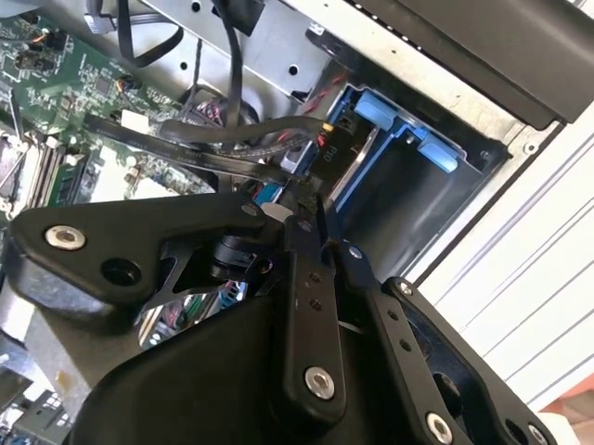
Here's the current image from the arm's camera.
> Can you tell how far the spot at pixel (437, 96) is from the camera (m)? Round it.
0.13
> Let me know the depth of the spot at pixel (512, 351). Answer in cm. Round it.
37
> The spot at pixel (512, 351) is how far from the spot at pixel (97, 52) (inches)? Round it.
18
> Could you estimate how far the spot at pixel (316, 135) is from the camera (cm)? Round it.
15
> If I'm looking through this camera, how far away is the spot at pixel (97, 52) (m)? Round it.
0.29
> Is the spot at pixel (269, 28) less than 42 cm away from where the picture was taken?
Yes
